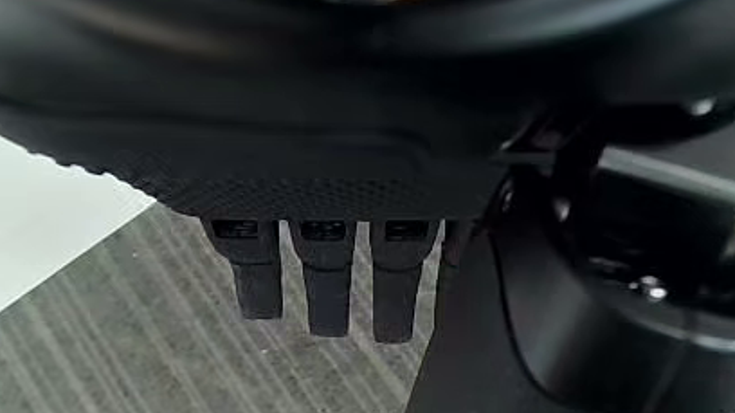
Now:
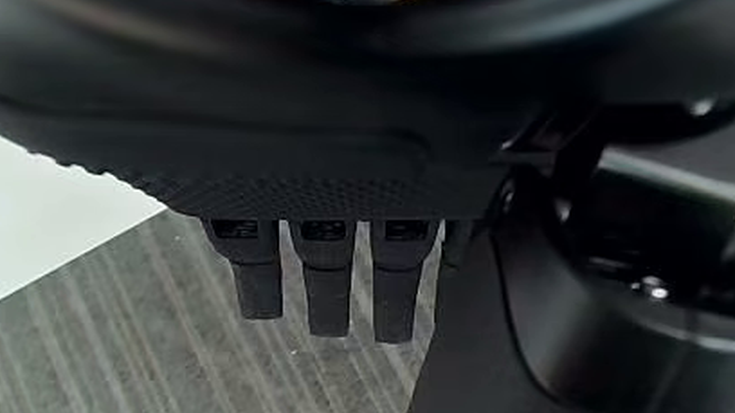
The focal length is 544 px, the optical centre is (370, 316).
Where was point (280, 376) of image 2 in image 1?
[254, 375]
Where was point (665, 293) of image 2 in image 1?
on the gripper
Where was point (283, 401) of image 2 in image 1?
[260, 399]
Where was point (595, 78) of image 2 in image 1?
on the gripper
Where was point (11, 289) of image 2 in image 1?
out of view
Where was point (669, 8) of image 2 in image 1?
on the gripper
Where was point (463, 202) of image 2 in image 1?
on the gripper
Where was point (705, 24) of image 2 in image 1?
on the gripper
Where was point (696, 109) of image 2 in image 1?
on the gripper
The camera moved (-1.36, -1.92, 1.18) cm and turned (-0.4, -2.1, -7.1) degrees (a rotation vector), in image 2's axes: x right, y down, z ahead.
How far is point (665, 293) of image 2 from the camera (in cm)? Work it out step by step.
In image 1: it moves with the camera, so can't triangulate
Estimated depth ≈ 6.1 cm
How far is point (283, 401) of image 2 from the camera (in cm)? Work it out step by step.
In image 1: (260, 399)
Lens distortion: small
Corrected for the turn = (260, 399) rotated by (0.4, 2.1, 7.1) degrees = (272, 382)
Shift in y = 382 - 401 = -19 px
Pixels from centre = 382 - 316 = 66 px
Depth = (focal length × move down - pixels from centre × move ahead) / shift = (544 × (-1.92) - 66 × 1.18) / (-19) = (-1044.48 - 77.88) / (-19) = -1122.36 / (-19) = 59.1 cm
